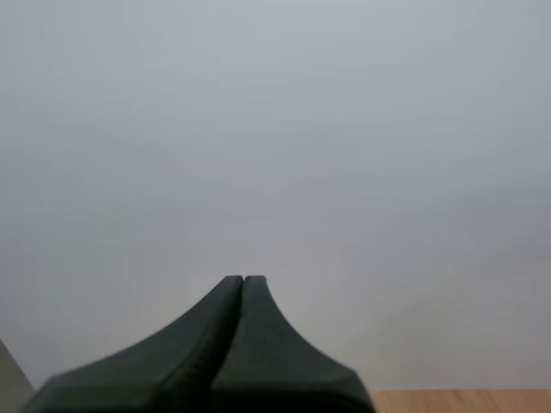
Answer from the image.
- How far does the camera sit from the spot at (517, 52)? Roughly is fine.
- It's 30 centimetres away.
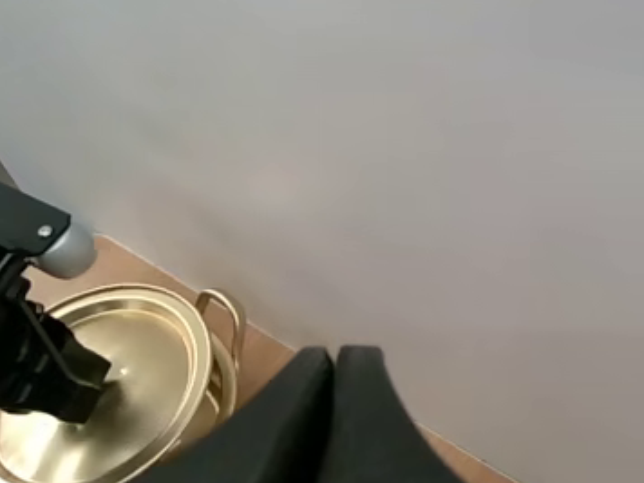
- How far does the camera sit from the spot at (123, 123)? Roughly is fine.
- It's 53 centimetres away.
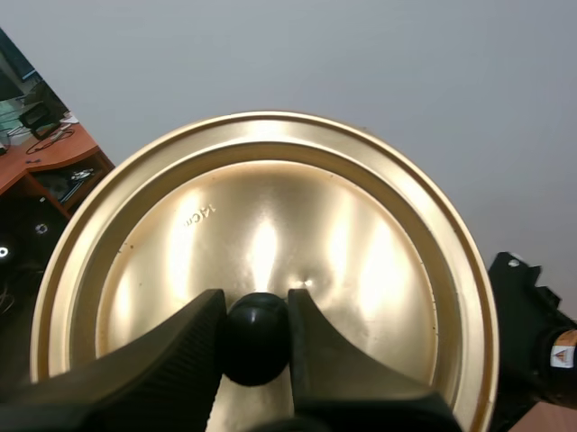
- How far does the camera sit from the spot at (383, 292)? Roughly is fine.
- It's 14 centimetres away.
